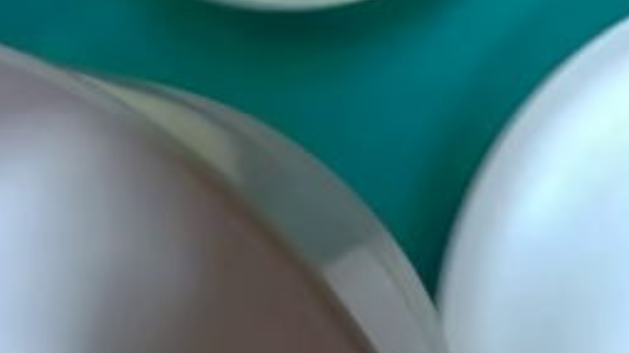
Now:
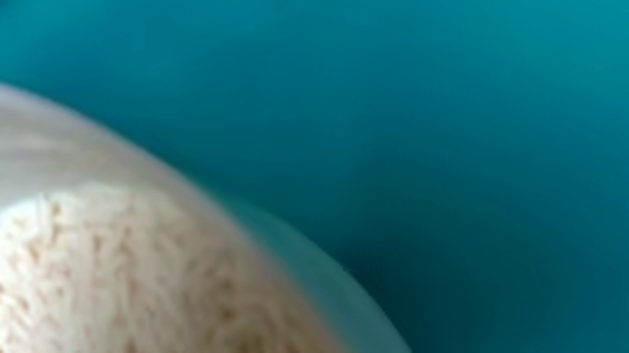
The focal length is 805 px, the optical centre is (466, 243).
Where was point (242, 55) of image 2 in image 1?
out of view
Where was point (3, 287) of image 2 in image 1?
out of view
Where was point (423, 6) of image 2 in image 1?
out of view
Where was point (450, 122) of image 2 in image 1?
out of view
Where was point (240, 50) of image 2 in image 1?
out of view
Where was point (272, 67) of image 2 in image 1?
out of view
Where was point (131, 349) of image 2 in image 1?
out of view
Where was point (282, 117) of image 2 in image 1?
out of view
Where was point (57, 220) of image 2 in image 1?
out of view
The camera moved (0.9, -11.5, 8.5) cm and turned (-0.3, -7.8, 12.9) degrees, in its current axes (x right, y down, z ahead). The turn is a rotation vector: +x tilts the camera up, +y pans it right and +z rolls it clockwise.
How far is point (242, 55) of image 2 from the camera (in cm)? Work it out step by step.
Same point in image 1: out of view, so can't triangulate
Depth ≈ 12.1 cm
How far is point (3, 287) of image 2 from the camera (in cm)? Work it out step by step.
Same point in image 1: out of view, so can't triangulate
Depth ≈ 10.2 cm
